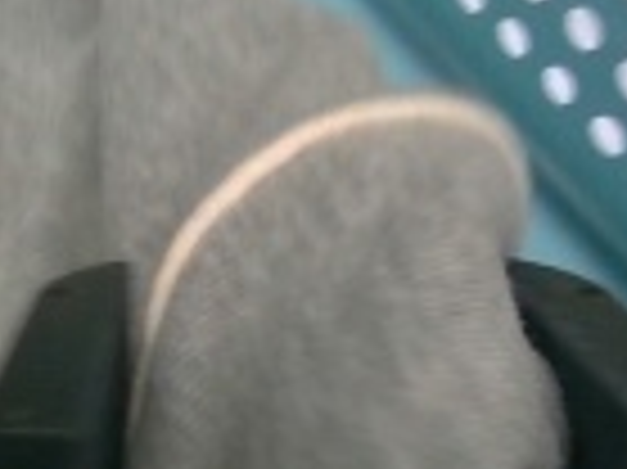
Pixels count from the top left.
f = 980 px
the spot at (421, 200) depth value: 9.3 cm.
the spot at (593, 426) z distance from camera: 8.1 cm.
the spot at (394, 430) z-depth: 7.8 cm.
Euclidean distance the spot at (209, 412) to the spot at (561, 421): 3.1 cm.
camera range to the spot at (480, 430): 7.8 cm.
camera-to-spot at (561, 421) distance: 8.5 cm.
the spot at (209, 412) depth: 8.8 cm.
